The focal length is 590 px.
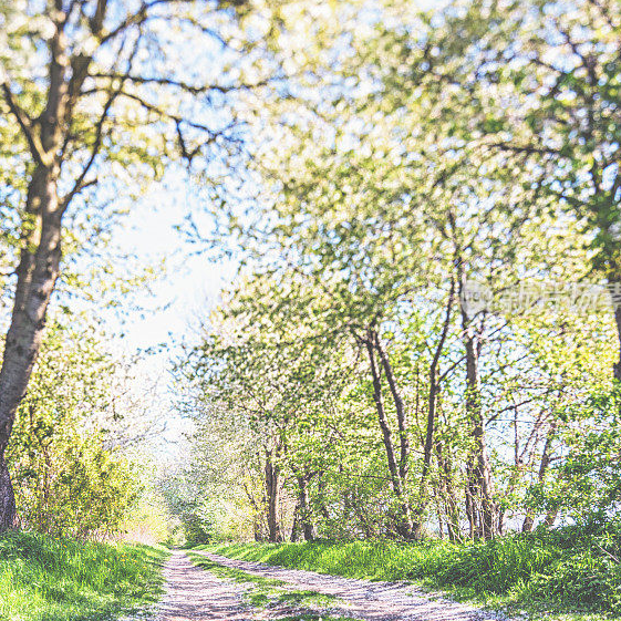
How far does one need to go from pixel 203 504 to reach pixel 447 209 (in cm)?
5632

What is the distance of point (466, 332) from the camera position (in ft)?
53.3

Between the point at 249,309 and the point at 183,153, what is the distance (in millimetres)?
3048

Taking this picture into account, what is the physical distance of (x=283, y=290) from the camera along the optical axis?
34.7 ft

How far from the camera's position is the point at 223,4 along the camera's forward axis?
27.4 feet

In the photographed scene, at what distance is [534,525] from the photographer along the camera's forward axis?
51.4 feet

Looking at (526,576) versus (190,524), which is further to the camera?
(190,524)

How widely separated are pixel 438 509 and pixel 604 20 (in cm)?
1392

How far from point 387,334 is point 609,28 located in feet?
30.9

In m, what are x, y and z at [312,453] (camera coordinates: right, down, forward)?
(0.04, 4.76, 20.03)

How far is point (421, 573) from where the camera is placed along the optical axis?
1318 centimetres

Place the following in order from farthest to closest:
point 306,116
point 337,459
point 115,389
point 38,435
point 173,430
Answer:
point 173,430 > point 115,389 > point 337,459 > point 38,435 > point 306,116

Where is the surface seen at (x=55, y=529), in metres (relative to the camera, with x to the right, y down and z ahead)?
(-9.52, 8.18, 21.71)

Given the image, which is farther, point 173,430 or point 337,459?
point 173,430

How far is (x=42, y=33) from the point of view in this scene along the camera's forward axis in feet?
22.7

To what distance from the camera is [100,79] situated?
32.6 ft

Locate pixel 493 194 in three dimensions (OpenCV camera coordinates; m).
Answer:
(2.58, -1.66, 8.64)

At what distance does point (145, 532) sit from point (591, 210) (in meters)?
51.9

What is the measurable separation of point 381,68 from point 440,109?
91 cm

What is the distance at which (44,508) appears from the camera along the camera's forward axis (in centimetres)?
2071

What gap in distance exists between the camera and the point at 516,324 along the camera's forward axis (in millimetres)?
17089

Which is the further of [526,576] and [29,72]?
[526,576]

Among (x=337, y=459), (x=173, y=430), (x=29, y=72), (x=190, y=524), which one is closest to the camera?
(x=29, y=72)
